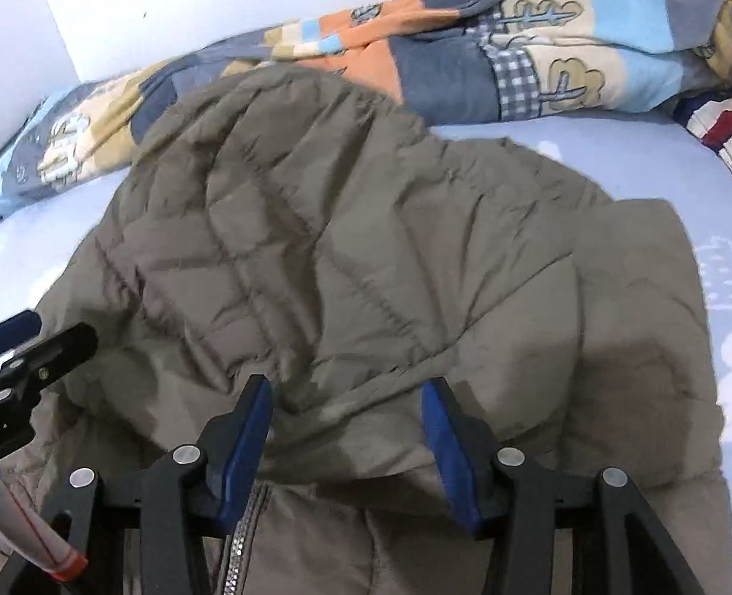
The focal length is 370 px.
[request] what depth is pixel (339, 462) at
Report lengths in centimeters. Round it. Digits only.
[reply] 12
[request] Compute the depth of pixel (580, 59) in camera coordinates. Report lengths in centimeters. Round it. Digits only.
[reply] 33
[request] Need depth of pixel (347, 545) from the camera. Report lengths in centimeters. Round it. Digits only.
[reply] 13
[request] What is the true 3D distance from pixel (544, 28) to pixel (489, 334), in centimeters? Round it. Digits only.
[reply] 46
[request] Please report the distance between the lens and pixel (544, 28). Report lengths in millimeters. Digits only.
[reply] 344
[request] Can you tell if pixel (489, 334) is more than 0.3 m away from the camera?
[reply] No
